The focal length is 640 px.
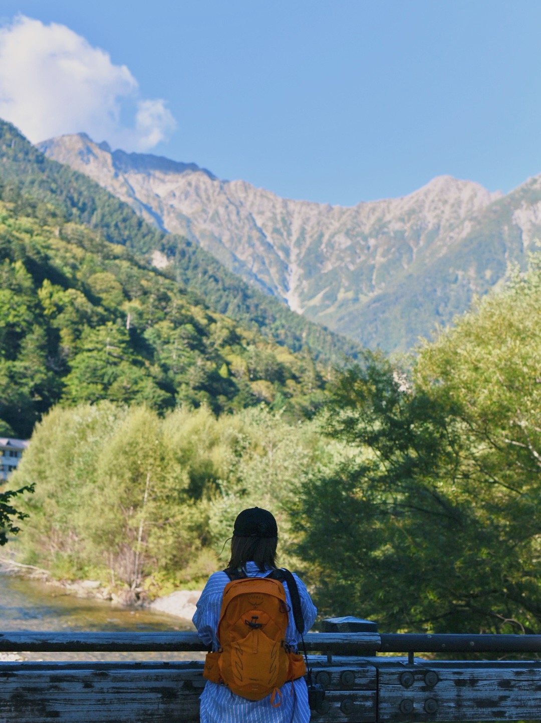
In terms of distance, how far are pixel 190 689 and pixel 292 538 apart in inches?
665

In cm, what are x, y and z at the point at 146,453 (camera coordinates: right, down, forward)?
(-654, 483, 3350)

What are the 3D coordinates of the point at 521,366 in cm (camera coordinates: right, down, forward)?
(513, 10, 1301)

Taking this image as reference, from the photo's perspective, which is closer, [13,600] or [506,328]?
[506,328]

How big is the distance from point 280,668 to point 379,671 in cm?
71

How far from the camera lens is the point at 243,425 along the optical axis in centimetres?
4228

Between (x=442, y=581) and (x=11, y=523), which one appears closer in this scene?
(x=11, y=523)

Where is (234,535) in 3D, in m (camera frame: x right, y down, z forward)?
(-0.18, 0.84, 3.07)

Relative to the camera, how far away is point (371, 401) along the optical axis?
625 inches

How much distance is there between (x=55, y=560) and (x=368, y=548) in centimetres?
2466

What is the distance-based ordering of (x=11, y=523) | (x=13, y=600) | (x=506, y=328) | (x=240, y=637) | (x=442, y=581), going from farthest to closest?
(x=13, y=600) > (x=506, y=328) > (x=442, y=581) > (x=11, y=523) > (x=240, y=637)

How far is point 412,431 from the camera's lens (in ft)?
50.3

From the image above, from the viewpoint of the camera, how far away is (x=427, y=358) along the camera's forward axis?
60.5ft

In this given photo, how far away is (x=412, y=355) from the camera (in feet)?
73.6

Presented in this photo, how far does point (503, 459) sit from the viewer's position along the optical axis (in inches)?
542

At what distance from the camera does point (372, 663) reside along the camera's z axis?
10.5 feet

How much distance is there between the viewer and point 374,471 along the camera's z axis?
15750mm

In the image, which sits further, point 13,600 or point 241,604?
point 13,600

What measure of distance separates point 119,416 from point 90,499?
33.9ft

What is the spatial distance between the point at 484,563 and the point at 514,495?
232 cm

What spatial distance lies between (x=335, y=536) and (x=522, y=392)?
216 inches

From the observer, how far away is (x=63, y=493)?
36250mm

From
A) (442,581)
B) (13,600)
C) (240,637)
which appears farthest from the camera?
(13,600)
